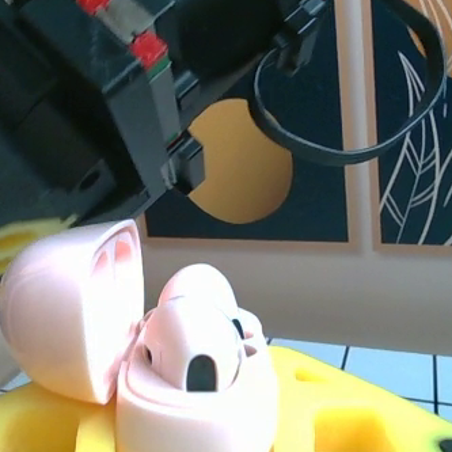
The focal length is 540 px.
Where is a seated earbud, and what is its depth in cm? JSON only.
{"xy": [192, 342], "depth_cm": 7.0}
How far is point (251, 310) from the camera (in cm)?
80.4
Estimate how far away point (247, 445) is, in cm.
6.5
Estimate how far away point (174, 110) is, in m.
0.116
